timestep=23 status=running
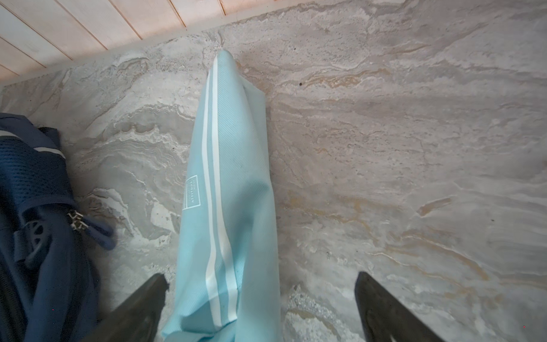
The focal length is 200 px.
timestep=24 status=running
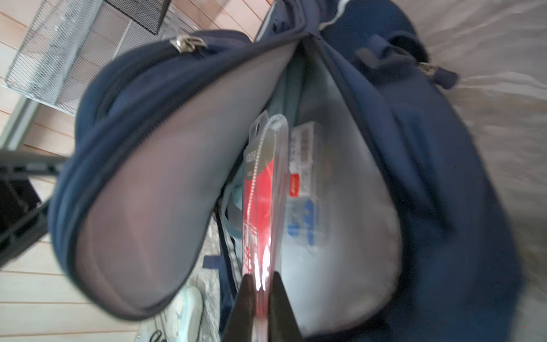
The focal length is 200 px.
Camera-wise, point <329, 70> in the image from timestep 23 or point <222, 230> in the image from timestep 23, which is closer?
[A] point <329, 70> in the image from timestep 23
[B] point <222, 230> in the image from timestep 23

B

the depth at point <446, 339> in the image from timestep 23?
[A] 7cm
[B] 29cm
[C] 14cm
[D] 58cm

C

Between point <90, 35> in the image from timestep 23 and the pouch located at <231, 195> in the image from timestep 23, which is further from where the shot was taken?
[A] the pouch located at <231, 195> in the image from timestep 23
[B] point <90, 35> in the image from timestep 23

B

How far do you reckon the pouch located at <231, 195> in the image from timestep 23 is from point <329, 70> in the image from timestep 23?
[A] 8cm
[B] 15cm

B

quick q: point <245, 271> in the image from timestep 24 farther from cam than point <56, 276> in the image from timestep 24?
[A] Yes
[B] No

B

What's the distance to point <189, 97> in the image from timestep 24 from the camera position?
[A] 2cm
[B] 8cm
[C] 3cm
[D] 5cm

B

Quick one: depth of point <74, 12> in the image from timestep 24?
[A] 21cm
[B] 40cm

B

